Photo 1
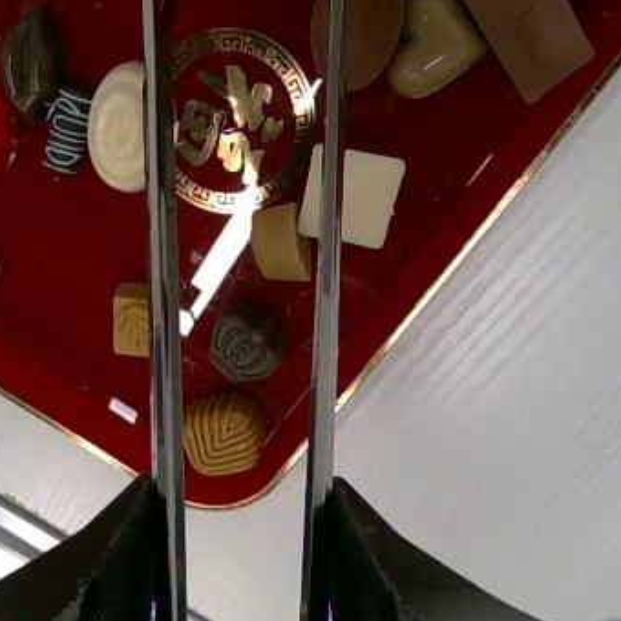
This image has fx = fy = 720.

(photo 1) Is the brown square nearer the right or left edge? right
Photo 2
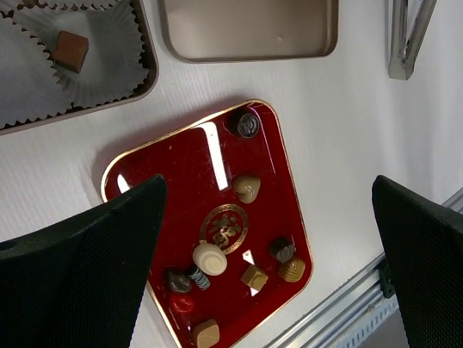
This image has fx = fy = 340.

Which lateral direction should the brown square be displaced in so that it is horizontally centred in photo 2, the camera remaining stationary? right
